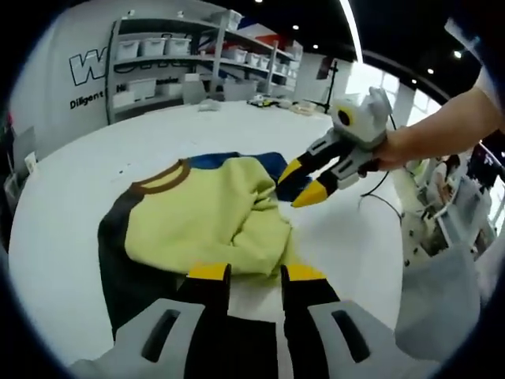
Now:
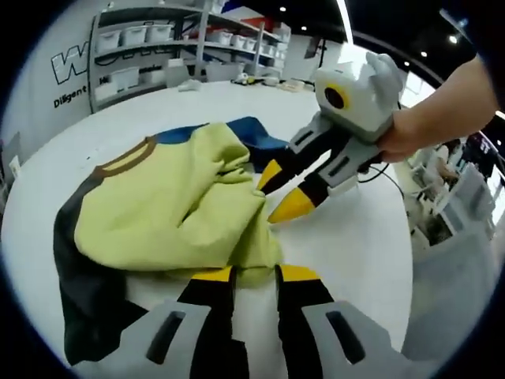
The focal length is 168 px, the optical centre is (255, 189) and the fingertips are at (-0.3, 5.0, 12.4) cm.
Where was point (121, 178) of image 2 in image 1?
[163, 197]
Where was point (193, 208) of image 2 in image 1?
[237, 232]
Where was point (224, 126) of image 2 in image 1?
[255, 161]
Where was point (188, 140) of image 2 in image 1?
[221, 168]
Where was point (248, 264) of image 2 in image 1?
[276, 271]
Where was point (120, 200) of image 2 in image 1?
[166, 217]
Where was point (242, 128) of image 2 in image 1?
[269, 162]
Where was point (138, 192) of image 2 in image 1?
[182, 211]
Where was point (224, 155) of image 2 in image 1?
[257, 187]
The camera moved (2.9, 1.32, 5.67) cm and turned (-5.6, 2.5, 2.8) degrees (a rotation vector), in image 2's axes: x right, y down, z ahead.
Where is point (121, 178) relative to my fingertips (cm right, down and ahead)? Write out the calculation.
In image 1: (163, 197)
Lens distortion: too large to triangulate
Depth ≈ 18.6 cm
Right of the camera ≈ -19.4 cm
Down from the camera ≈ -1.5 cm
From the fingertips = (right, down, depth) - fingertips = (-19.4, -1.5, 18.6) - (-0.3, 5.0, 12.4) = (-19.1, -6.5, 6.2) cm
Would closing now pinch that exact spot? no
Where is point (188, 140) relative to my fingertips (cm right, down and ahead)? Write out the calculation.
In image 1: (221, 168)
Lens distortion: too large to triangulate
Depth ≈ 28.2 cm
Right of the camera ≈ -12.3 cm
Down from the camera ≈ -8.8 cm
From the fingertips = (right, down, depth) - fingertips = (-12.3, -8.8, 28.2) - (-0.3, 5.0, 12.4) = (-12.0, -13.8, 15.8) cm
Would closing now pinch that exact spot? no
